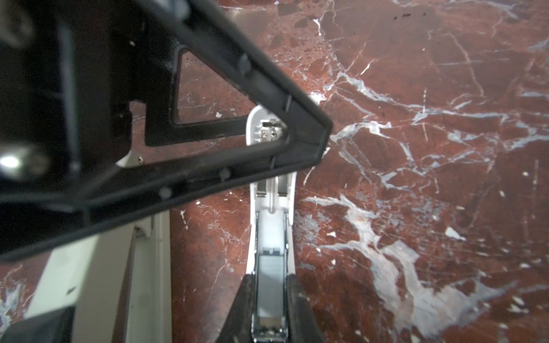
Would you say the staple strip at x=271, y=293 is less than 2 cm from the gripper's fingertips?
Yes.
